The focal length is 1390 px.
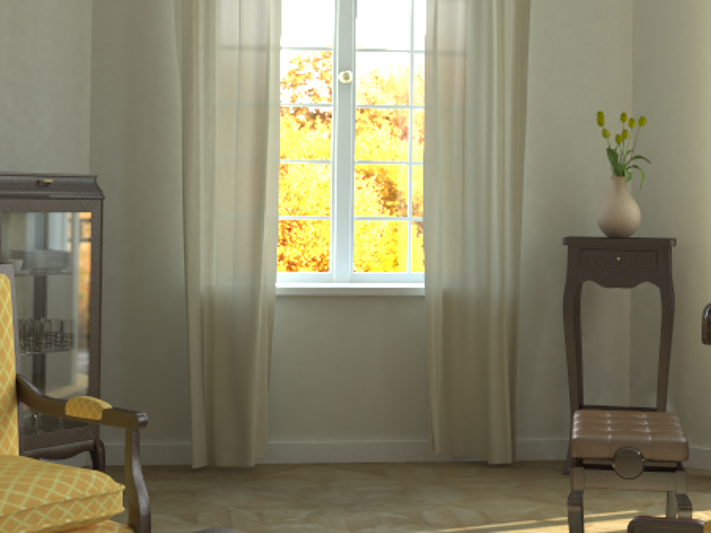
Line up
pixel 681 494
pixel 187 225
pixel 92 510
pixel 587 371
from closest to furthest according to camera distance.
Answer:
pixel 92 510
pixel 681 494
pixel 187 225
pixel 587 371

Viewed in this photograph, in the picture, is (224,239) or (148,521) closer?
(148,521)

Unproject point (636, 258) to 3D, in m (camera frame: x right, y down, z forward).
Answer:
(1.32, -0.04, 6.52)

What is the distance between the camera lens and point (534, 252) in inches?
274

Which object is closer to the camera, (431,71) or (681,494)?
(681,494)

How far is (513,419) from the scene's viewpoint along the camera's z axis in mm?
6843

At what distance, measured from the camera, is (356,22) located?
713cm

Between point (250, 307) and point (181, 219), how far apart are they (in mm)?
592

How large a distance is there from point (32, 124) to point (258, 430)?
1774 millimetres

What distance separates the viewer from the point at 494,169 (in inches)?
265

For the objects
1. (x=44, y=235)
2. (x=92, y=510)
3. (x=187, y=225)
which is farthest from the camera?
(x=187, y=225)

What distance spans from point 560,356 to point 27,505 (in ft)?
13.0

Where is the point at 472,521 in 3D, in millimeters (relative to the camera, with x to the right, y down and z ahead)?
(473, 1021, 5683)

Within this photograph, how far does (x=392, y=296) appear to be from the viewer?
6.91 m

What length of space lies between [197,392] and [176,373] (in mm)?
255

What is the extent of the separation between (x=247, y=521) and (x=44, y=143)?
6.80ft

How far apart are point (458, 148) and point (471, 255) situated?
1.72 feet

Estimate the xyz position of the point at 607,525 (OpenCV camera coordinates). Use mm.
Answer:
(1008, 1031, 5611)

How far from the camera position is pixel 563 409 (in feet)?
23.0

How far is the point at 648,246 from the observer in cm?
649

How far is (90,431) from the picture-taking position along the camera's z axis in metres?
6.12

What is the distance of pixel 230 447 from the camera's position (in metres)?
6.66

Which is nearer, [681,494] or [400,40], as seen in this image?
[681,494]
